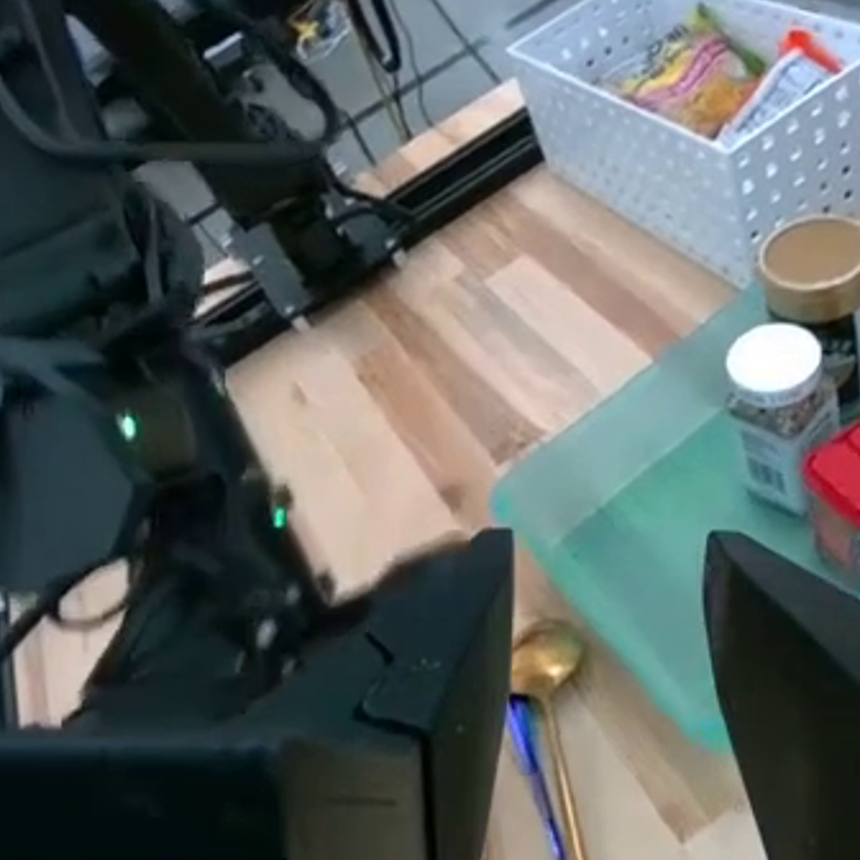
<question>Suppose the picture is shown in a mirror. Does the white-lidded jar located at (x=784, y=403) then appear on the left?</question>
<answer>yes</answer>
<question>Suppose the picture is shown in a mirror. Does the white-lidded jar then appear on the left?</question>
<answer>yes</answer>
